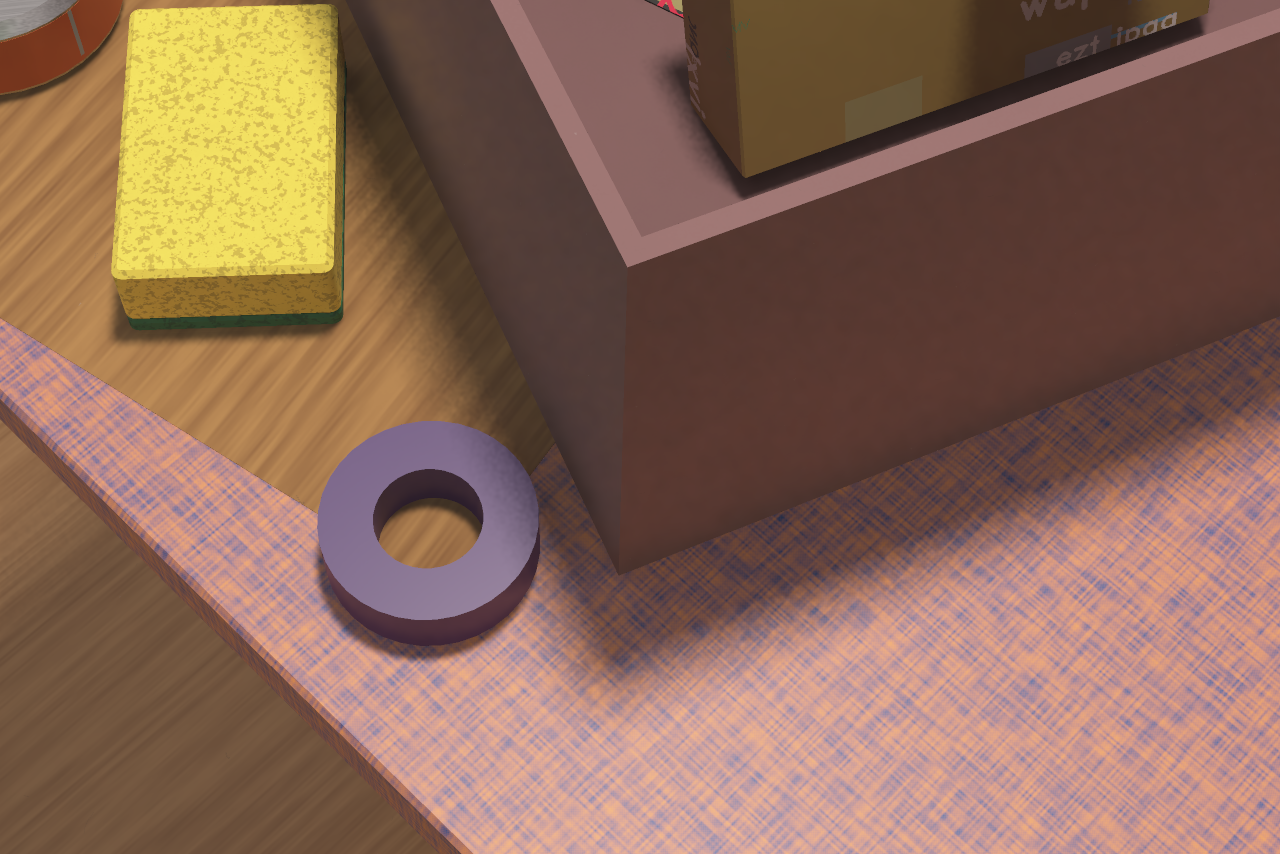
The sponge at pixel <232, 168> has a depth from the camera of 0.681m.
The spot at pixel <22, 50> has a depth from the camera of 0.712m.
The spot at pixel <1175, 311> has a depth from the camera of 0.662m.
